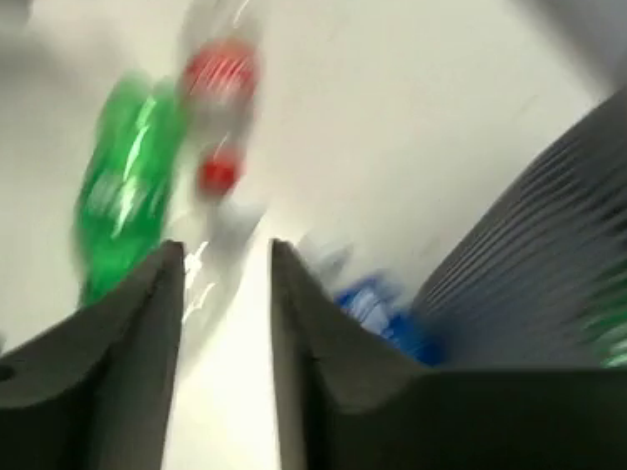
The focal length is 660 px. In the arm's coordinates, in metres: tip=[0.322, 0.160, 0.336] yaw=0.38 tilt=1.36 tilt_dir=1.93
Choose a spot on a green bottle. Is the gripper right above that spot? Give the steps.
Green bottle: pixel (125, 192)
Where the gripper would land: (185, 424)
Gap right in the image ≈ -0.049 m
Gap up in the image ≈ 0.140 m
Image right, in the arm's axes = (cos(yaw), sin(yaw)) = (cos(0.38), sin(0.38)) = (0.929, 0.371)
Image up, in the arm's axes = (-sin(yaw), cos(yaw)) = (-0.371, 0.929)
Move = gap right · image right + gap up · image up = -0.049 · (0.929, 0.371) + 0.140 · (-0.371, 0.929) = (-0.097, 0.112) m
Target = tip + move = (0.322, 0.160) + (-0.097, 0.112) = (0.225, 0.272) m
Length of the move = √((-0.097)² + 0.112²) = 0.148 m
Lined up (within 0.02 m)? 0.148 ≥ 0.02, so no
